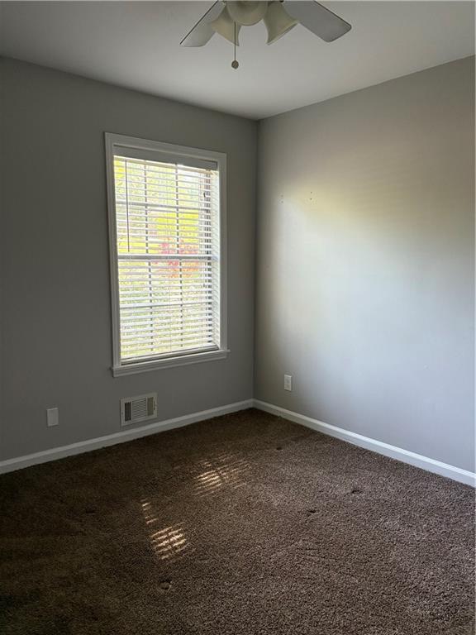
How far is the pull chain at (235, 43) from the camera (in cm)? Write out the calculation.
Edges: (235, 22), (235, 69)
Real size ≈ 14.8 cm
Size in the image = 69 − 22 = 47 px
Focal length ≈ 480 px
Distance = focal length × real size ÷ size in the image = 480 × 14.8 ÷ 47 = 151.1 cm
